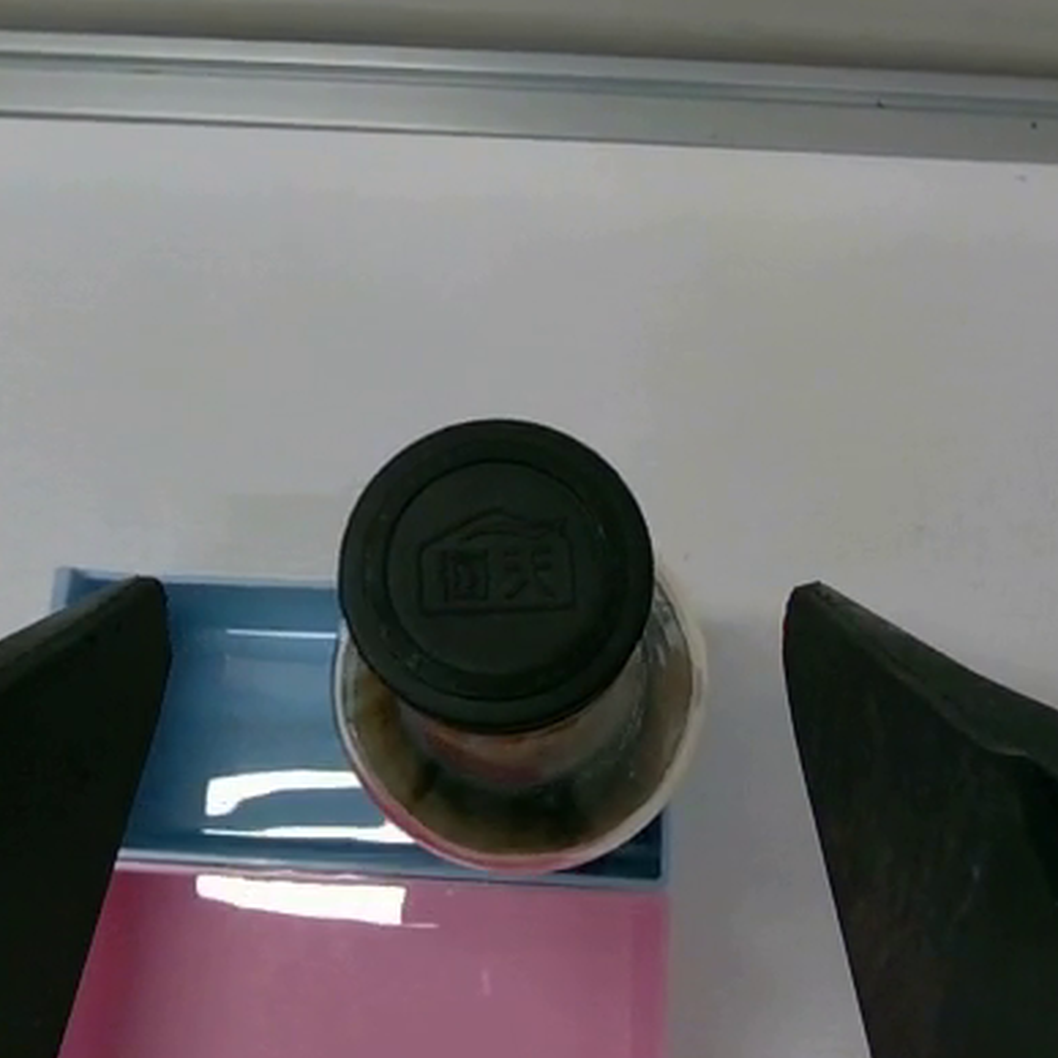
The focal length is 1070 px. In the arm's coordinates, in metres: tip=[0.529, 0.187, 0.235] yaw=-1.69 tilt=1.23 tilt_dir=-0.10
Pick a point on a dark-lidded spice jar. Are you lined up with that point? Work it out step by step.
Dark-lidded spice jar: pixel (522, 666)
Spot straight below the gripper: (470, 606)
Gap right in the picture ≈ 0.010 m
Gap up in the picture ≈ -0.017 m
Picture right, in the arm's axes = (cos(yaw), sin(yaw)) = (cos(-1.69), sin(-1.69)) = (-0.119, -0.993)
Picture up, in the arm's axes = (-sin(yaw), cos(yaw)) = (0.993, -0.119)
Move = gap right × picture right + gap up × picture up = 0.010 × (-0.119, -0.993) + (-0.017) × (0.993, -0.119) = (-0.018, -0.008) m
Target = tip + move = (0.529, 0.187) + (-0.018, -0.008) = (0.511, 0.179) m
Length of the move = √((-0.018)² + (-0.008)²) = 0.01970 m
Lined up (within 0.02 m)? 0.01970 < 0.02, so yes
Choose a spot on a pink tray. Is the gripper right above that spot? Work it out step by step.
Pink tray: pixel (244, 1002)
Spot straight below the gripper: (470, 606)
Gap right in the picture ≈ -0.086 m
Gap up in the picture ≈ -0.073 m
Picture right, in the arm's axes = (cos(yaw), sin(yaw)) = (cos(-1.69), sin(-1.69)) = (-0.119, -0.993)
Picture up, in the arm's axes = (-sin(yaw), cos(yaw)) = (0.993, -0.119)
Move = gap right × picture right + gap up × picture up = -0.086 × (-0.119, -0.993) + (-0.073) × (0.993, -0.119) = (-0.062, 0.094) m
Target = tip + move = (0.529, 0.187) + (-0.062, 0.094) = (0.467, 0.281) m
Length of the move = √((-0.062)² + 0.094²) = 0.113 m
Lined up (within 0.02 m)? 0.113 ≥ 0.02, so no
